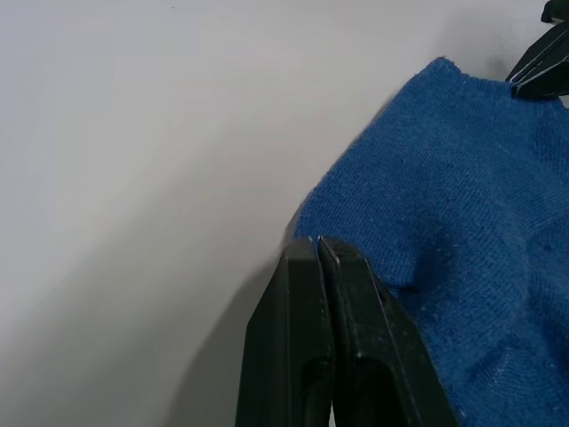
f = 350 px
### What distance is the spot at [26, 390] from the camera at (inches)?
3 inches

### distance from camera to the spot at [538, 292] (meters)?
0.10 meters

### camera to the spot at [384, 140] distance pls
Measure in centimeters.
13 centimeters

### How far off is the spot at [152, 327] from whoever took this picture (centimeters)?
10 centimeters

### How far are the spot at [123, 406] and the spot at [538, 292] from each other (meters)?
0.12 meters

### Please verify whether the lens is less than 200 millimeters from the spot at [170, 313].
yes

